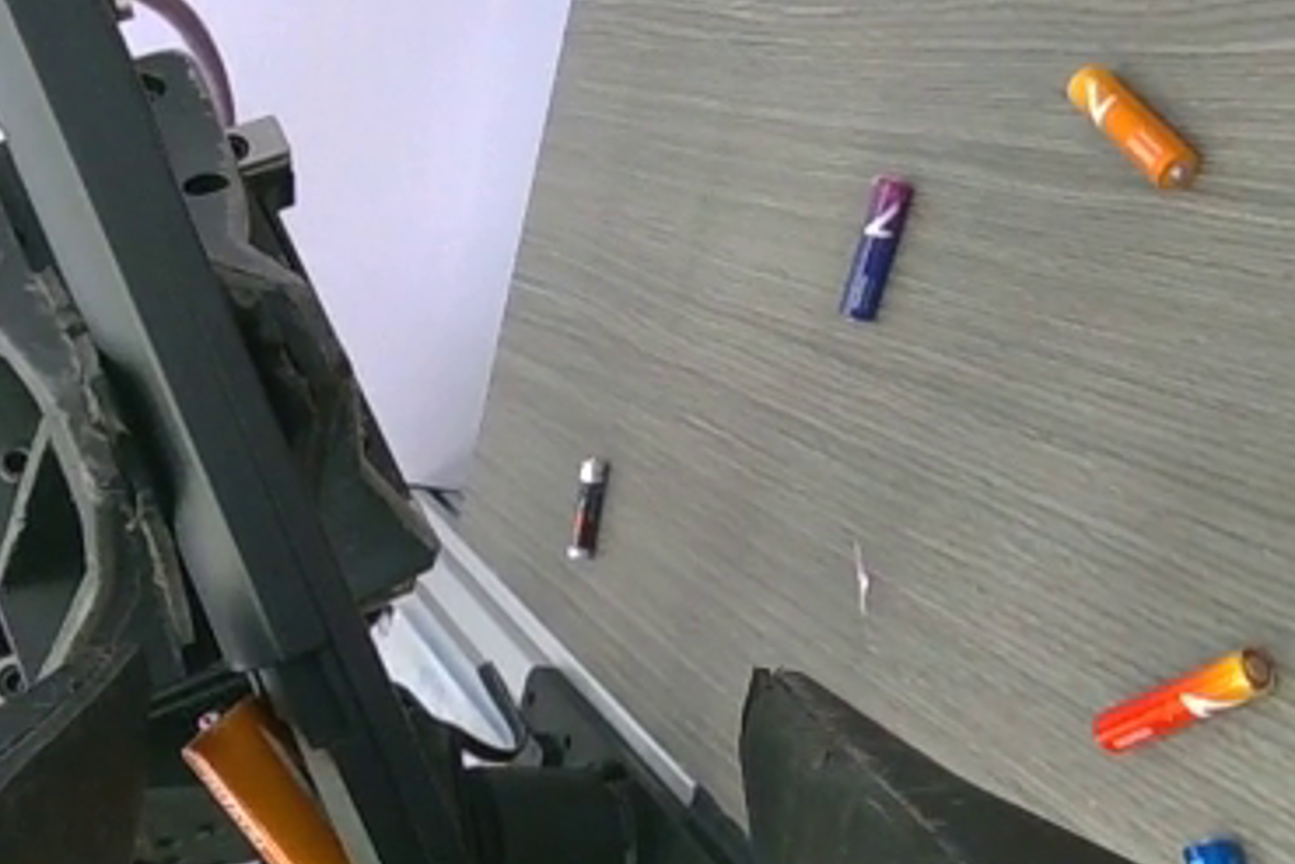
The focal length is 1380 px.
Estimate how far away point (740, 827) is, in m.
0.465
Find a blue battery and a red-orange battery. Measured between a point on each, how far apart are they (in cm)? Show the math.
Blue battery: pixel (1212, 858), depth ≈ 29.0 cm
Red-orange battery: pixel (1237, 680), depth ≈ 28.5 cm
Offset in the image plane ≈ 3.9 cm
Depth offset = 29.0 − 28.5 = 0.5 cm
Total distance = √(offset in the image plane² + depth offset²) = √(3.9² + 0.5²) = 3.9 cm
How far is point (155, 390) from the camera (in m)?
0.130
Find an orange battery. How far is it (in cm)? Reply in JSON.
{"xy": [1118, 113], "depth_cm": 32.8}
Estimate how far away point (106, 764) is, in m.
0.133
